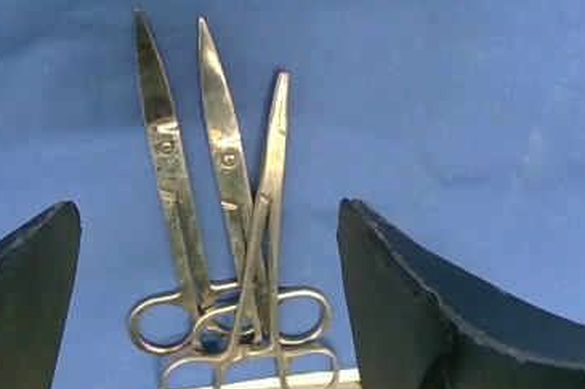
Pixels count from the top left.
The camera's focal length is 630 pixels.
Operator: Report the distance the scissors near column 239, row 352 lies ahead of the fingertips along the gripper's heading.
Robot: 0.3 inches.
